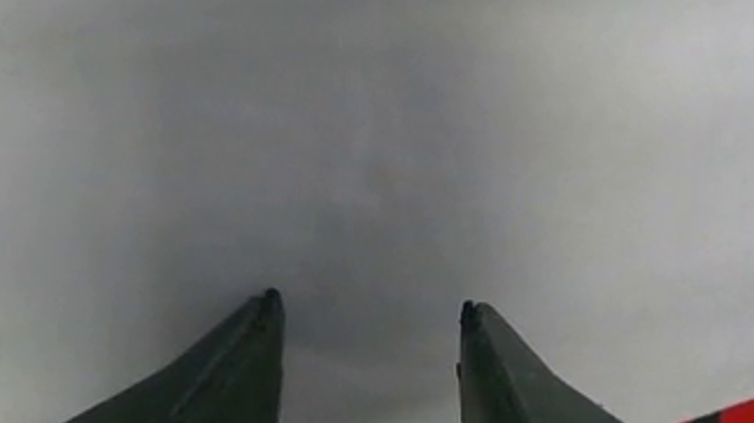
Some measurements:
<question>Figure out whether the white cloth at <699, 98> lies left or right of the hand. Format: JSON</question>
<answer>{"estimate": "right"}</answer>
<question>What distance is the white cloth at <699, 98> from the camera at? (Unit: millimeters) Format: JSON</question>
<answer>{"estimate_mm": 169}</answer>
